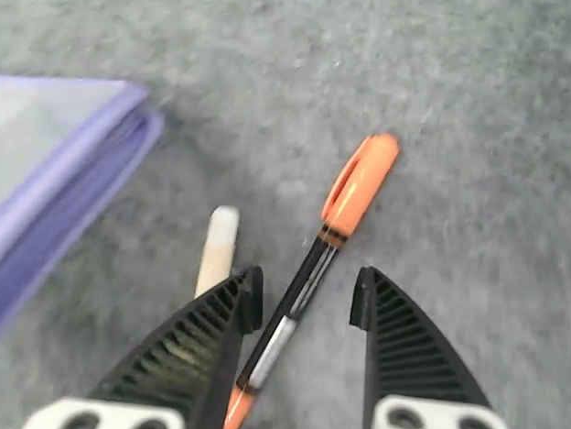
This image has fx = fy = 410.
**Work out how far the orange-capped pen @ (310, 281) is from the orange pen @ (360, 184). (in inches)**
1.8 in

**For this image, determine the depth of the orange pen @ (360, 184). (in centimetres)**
17.1 cm

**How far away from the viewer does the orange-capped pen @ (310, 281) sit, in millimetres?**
173 mm

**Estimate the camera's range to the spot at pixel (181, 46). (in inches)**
8.0 in

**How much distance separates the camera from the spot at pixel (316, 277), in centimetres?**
17.3 cm

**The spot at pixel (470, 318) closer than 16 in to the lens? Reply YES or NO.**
YES

